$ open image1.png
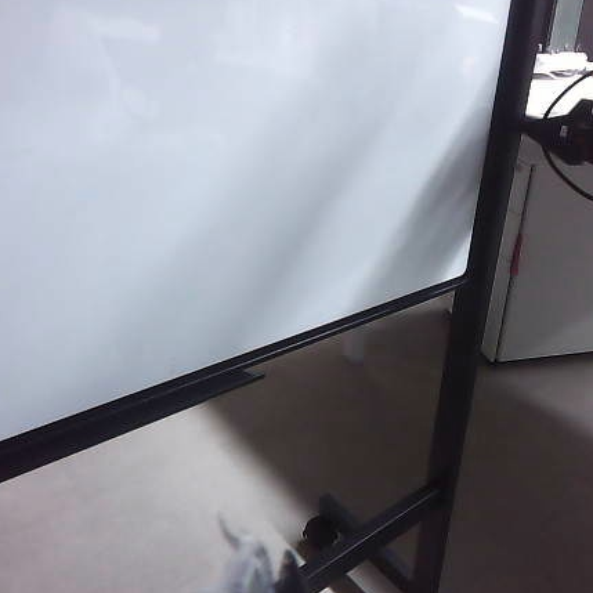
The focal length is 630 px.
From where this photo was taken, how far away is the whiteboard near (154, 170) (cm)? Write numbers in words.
Forty-four centimetres.
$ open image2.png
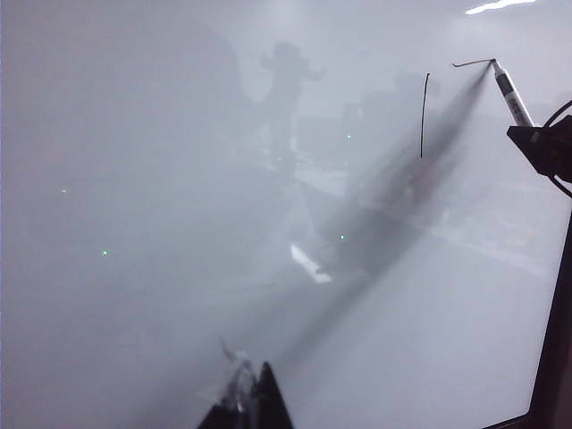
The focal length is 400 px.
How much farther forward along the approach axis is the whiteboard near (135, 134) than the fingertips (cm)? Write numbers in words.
Twenty-seven centimetres.
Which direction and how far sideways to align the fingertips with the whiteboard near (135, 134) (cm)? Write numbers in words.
Left thirteen centimetres.
